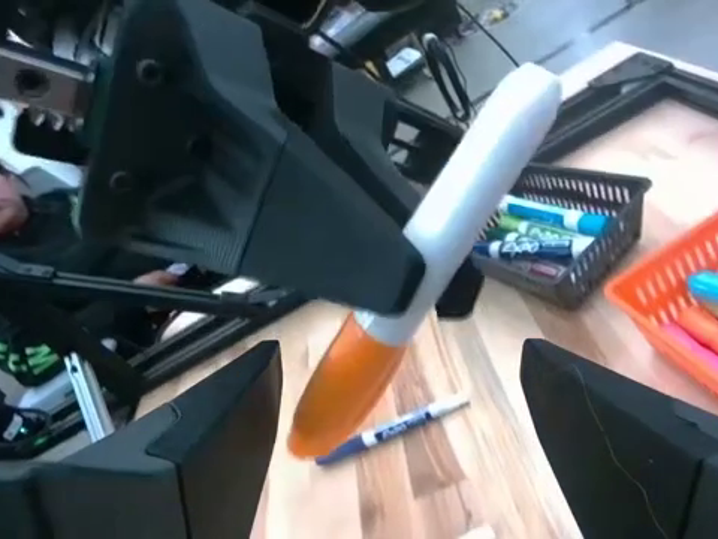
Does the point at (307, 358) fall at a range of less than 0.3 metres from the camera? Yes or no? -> No
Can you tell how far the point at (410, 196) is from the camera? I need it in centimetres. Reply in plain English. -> The range from the camera to the point at (410, 196) is 10.8 centimetres.
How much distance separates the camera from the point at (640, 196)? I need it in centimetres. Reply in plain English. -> From the viewpoint of this photo, the point at (640, 196) is 34.8 centimetres away.
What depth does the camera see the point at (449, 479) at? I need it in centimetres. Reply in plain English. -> The z-distance from the camera to the point at (449, 479) is 33.0 centimetres.
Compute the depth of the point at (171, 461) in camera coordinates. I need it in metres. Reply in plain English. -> From where the picture was taken, the point at (171, 461) is about 0.058 metres away.
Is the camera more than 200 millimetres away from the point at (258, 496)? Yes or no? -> No
